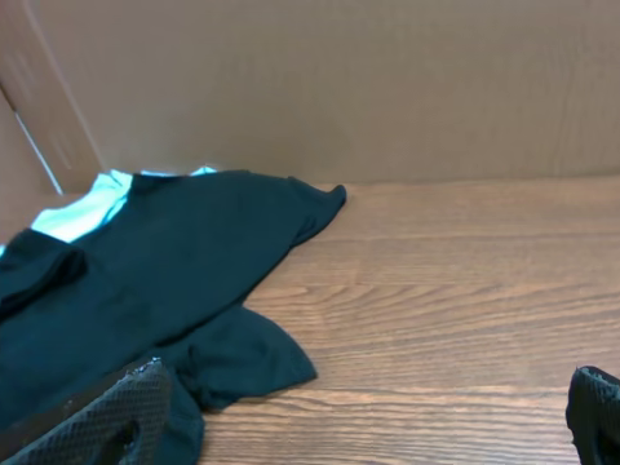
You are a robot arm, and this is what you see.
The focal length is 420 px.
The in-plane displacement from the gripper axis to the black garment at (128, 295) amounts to 209 mm left and 132 mm down.
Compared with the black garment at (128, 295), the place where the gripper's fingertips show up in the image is lower.
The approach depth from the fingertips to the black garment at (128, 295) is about 226 mm.
